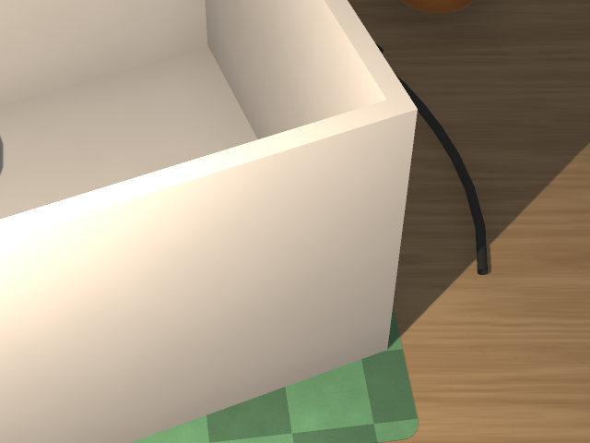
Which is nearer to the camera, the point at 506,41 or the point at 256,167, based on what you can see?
the point at 256,167

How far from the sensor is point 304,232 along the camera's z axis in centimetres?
66.1

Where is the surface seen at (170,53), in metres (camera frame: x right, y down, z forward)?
(-0.092, -0.123, 0.942)

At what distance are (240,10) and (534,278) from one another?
0.26 metres

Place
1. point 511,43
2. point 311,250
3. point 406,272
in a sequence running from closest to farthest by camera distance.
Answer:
point 311,250, point 406,272, point 511,43

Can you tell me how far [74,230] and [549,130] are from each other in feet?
1.42

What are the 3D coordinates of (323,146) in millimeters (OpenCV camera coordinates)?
(13, -36, 612)

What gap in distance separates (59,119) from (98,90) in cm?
3.7

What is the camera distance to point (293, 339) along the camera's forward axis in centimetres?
73.9

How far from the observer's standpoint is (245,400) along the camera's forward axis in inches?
30.33

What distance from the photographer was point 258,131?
0.89m

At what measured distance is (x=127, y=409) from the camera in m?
0.72

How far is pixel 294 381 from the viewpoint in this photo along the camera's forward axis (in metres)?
0.78

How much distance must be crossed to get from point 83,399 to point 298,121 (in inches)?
8.46

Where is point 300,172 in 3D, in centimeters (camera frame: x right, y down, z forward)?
(0.2, -2.4, 62.0)

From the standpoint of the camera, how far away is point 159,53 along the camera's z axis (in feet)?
3.07

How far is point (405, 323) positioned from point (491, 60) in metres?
0.24

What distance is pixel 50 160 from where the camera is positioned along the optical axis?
881mm

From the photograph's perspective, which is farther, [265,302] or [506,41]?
[506,41]

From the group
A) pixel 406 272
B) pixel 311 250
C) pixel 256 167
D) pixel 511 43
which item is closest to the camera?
pixel 256 167

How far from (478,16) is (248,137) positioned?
0.21m

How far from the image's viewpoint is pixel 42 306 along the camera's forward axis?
61.9 cm
